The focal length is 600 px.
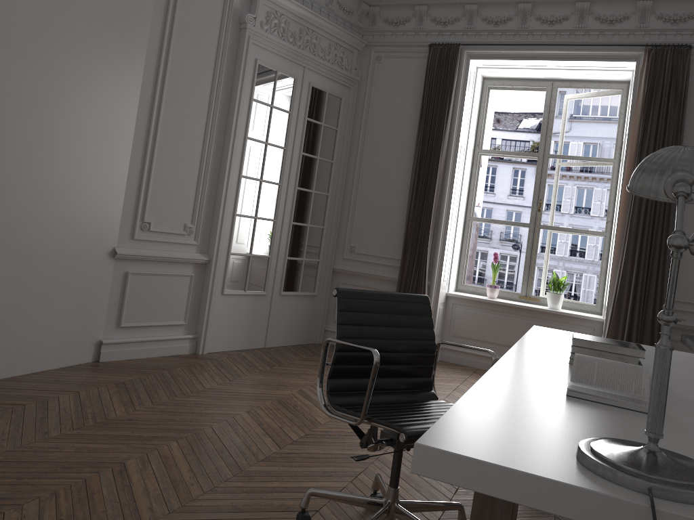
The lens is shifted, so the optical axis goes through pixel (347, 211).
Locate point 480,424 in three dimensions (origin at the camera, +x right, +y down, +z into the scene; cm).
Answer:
(30, 48, 135)

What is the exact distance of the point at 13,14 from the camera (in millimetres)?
3378

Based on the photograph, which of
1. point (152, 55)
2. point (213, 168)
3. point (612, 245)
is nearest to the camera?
point (152, 55)

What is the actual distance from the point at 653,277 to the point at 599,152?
4.09 meters

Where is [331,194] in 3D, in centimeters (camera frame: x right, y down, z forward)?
(-16, -17, 605)

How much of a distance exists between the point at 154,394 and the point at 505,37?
4.41 metres

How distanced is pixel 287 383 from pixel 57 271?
175cm

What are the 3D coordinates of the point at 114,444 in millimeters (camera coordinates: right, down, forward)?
(-1097, 1103, 2831)

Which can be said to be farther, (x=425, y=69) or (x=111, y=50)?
(x=425, y=69)

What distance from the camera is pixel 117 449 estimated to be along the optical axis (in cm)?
278

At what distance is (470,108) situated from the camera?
20.1 feet

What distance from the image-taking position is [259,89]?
204 inches

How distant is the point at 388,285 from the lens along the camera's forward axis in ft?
19.7

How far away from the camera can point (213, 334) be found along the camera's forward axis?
5.01 meters

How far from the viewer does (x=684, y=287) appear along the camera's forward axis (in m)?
5.02

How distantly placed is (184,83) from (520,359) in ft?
11.2

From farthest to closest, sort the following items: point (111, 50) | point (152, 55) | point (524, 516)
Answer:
point (152, 55)
point (111, 50)
point (524, 516)

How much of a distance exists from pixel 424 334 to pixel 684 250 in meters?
1.53

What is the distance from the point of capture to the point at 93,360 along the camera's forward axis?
13.9 feet

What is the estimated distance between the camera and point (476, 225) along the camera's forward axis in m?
9.13

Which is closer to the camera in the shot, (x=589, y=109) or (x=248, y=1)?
(x=248, y=1)

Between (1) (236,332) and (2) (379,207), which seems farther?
(2) (379,207)

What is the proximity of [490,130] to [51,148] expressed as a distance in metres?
6.86
